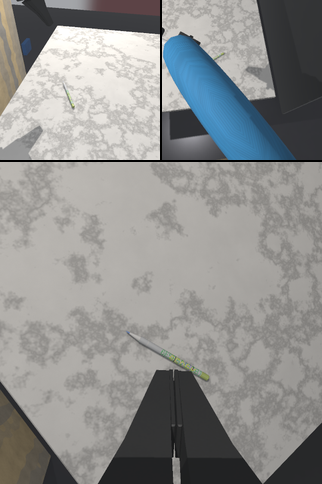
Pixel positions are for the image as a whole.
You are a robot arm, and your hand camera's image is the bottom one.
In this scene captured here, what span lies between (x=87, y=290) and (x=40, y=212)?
4.69 inches

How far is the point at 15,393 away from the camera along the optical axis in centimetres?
31.8

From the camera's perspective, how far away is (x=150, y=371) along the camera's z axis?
14.47 inches

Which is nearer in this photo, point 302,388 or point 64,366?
point 64,366

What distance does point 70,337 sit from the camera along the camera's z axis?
34.0cm

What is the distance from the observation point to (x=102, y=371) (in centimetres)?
34.9

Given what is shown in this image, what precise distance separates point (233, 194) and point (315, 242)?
7.04 inches

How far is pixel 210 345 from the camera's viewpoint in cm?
39.7

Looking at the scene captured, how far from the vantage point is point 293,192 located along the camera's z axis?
1.512 ft

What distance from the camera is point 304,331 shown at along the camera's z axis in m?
0.449

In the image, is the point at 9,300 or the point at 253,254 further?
the point at 253,254

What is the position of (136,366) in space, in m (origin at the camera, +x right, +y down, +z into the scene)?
(-0.035, 0.062, 0.362)

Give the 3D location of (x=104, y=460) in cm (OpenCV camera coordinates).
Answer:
(-7.7, 18.5, 34.2)

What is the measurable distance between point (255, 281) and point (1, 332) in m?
0.381

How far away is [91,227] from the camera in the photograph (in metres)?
0.357

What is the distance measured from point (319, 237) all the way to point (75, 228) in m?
0.425
